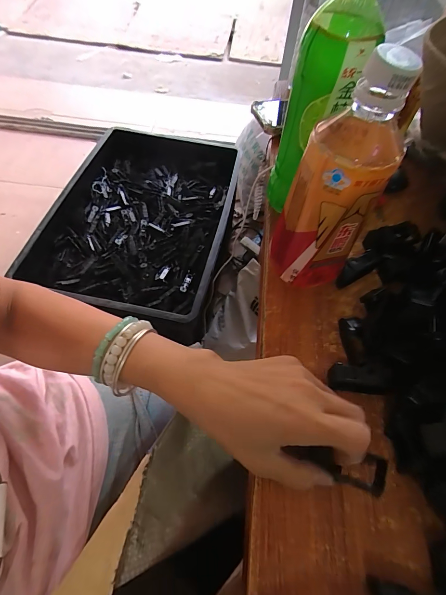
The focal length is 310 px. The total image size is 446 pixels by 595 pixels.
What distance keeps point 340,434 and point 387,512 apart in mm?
94

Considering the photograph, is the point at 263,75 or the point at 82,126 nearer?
the point at 82,126

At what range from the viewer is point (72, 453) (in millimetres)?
301

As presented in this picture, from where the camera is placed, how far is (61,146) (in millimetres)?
1412

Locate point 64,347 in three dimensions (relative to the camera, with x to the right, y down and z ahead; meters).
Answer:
(-0.128, 0.040, 0.251)

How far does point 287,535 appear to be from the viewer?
0.21 m

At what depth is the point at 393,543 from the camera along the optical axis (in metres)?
0.21

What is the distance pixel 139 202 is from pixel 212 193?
0.665 ft

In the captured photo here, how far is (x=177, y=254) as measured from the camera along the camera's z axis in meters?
0.76

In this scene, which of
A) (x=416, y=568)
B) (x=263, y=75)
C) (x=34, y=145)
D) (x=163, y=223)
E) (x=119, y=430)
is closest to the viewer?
(x=416, y=568)

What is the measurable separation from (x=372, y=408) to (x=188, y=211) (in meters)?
0.69

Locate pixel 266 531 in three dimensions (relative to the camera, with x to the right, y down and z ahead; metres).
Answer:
(0.029, 0.158, 0.211)

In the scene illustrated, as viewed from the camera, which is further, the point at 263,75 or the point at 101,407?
the point at 263,75

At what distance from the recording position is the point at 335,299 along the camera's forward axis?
1.028 feet

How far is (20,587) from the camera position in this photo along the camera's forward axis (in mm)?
230

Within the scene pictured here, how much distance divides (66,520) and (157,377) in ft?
0.59

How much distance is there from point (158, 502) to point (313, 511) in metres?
0.15

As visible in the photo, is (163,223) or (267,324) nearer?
(267,324)

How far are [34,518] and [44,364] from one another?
0.12 m

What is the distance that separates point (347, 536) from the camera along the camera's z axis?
8.33 inches

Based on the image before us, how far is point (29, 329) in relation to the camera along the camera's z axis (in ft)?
0.84

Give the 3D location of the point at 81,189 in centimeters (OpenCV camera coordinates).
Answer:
(-39.1, -29.7, 85.9)

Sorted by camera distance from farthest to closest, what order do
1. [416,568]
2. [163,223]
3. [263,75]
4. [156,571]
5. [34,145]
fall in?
1. [263,75]
2. [34,145]
3. [163,223]
4. [156,571]
5. [416,568]
